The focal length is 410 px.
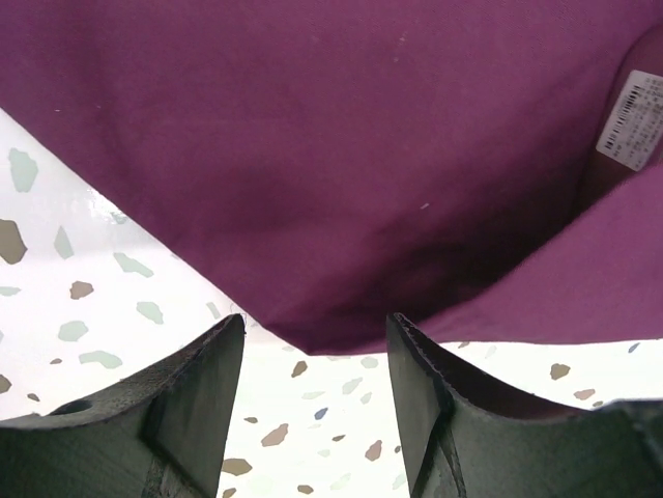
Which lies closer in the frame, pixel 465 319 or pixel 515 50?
pixel 515 50

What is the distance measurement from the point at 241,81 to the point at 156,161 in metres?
0.048

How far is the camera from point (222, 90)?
0.160 m

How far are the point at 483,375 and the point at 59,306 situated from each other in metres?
0.188

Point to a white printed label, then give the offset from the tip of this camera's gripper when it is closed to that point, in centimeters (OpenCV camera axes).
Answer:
[629,123], offset (14.6, -8.5, 4.1)

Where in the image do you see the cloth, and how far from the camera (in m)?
[311,156], 0.180 m

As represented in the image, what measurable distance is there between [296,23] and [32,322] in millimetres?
177

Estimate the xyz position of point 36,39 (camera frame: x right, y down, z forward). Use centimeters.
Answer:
(-10.5, -7.4, 13.9)

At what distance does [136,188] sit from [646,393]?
1.314 feet

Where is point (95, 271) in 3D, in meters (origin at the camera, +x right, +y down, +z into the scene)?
(-0.110, 0.009, 0.182)

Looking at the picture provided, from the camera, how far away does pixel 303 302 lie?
0.209 m

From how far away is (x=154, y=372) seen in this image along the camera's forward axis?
0.091 m

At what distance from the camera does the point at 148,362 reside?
20.9 cm

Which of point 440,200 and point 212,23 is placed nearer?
point 212,23

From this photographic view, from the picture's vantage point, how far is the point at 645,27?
18.9 centimetres

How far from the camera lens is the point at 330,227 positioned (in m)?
0.197

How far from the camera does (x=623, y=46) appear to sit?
0.627 feet

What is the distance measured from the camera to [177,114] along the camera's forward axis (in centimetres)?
16.0

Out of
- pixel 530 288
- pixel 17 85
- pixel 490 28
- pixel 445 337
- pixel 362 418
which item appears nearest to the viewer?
pixel 17 85
